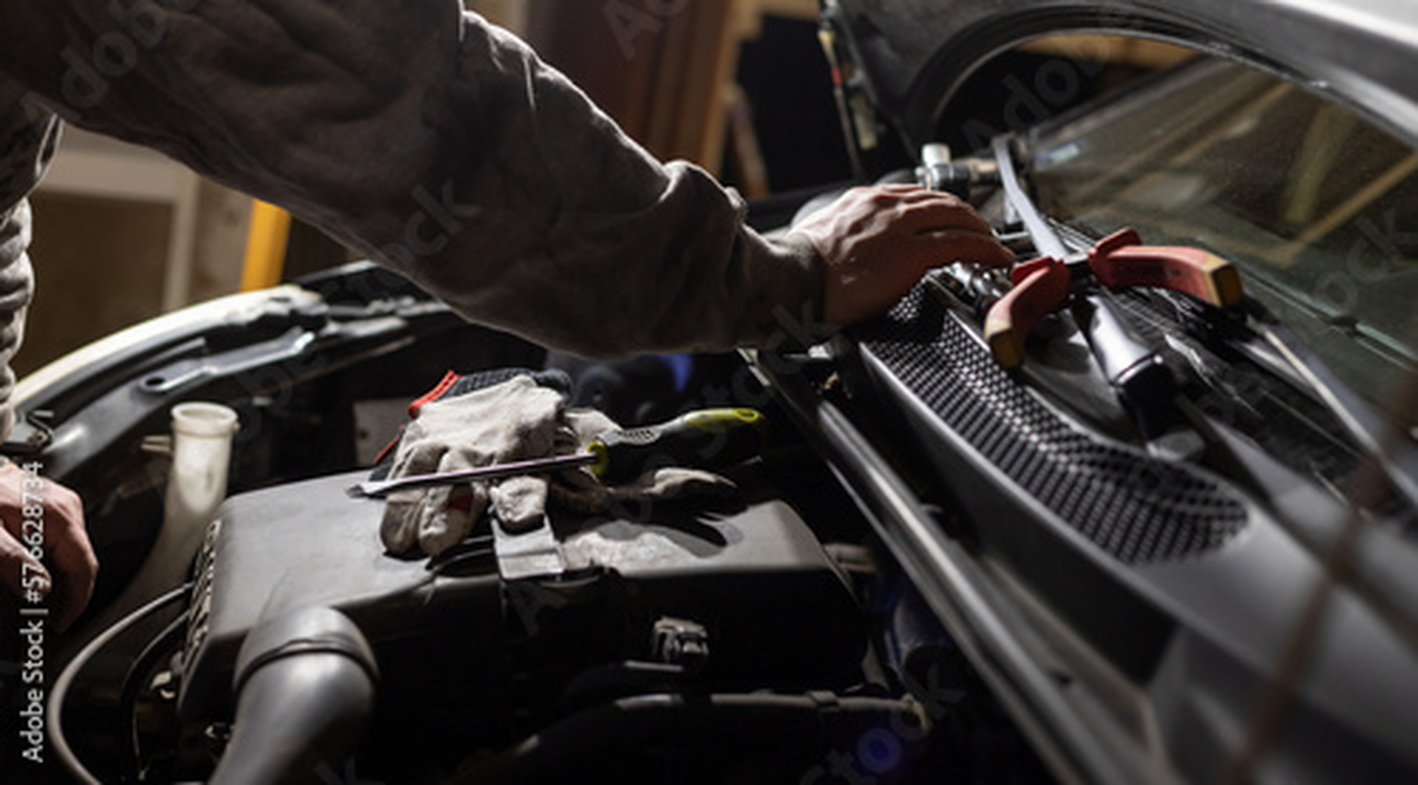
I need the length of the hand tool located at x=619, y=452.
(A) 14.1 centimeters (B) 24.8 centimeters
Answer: B
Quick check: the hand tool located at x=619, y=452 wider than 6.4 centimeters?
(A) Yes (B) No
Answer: B
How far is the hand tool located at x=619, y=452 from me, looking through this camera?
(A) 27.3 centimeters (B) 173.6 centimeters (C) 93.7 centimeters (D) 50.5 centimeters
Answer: C
